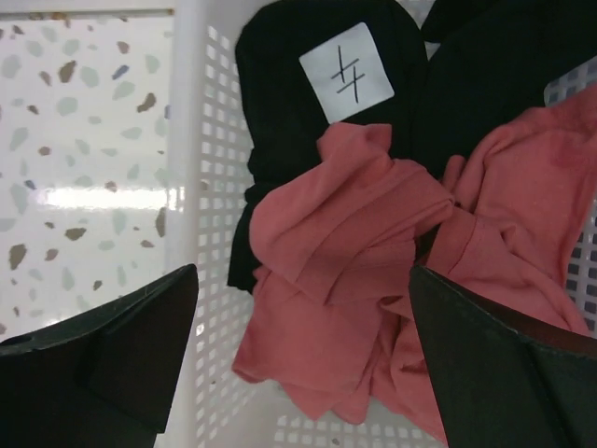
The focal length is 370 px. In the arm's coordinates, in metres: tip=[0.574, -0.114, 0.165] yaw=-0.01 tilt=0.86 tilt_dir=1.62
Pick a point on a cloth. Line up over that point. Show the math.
Cloth: at (492, 69)
Going straight down, the gripper lands at: (310, 259)
Error right in the image ≈ 0.111 m
Error up in the image ≈ 0.115 m
Image right, in the arm's axes = (cos(yaw), sin(yaw)) = (cos(-0.01), sin(-0.01)) = (1.000, -0.010)
Image up, in the arm's axes = (-sin(yaw), cos(yaw)) = (0.010, 1.000)
Move = error right × image right + error up × image up = 0.111 × (1.000, -0.010) + 0.115 × (0.010, 1.000) = (0.112, 0.114) m
New position = tip + move = (0.574, -0.114) + (0.112, 0.114) = (0.686, 0.000) m
Distance to move = √(0.112² + 0.114²) = 0.160 m
Lined up before moving (within 0.02 m)? 0.160 ≥ 0.02, so no
